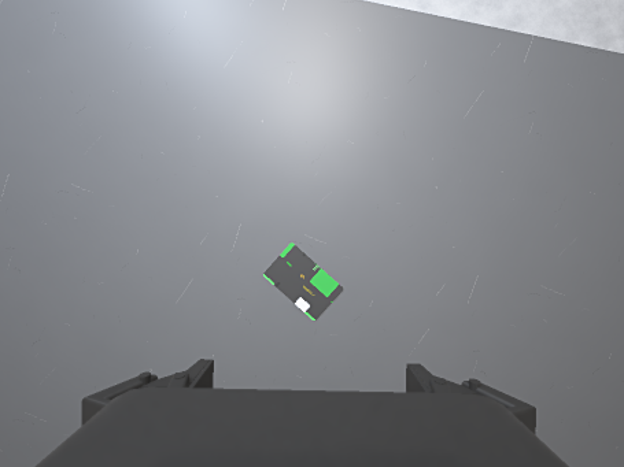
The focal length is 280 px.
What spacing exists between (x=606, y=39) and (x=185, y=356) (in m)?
1.512

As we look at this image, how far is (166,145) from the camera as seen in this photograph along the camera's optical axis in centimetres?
34.4

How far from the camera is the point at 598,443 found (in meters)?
0.342

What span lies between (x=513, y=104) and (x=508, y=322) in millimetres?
261

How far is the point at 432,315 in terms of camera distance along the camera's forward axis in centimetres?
34.3

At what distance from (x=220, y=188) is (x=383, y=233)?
206 mm

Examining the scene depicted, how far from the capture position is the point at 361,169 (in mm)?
341

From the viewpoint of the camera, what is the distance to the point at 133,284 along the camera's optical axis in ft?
1.144

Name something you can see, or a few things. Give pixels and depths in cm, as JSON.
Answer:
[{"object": "card", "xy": [303, 281], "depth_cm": 34.4}]

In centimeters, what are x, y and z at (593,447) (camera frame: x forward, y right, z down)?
(34.2, 34.0, 25.9)

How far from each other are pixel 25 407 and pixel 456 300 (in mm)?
552

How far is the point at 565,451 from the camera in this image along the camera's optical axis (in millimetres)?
343

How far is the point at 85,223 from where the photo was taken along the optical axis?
34.8 cm

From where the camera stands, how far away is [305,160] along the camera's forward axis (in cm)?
34.2

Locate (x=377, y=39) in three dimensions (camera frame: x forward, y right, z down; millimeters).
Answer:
(337, 78, -232)
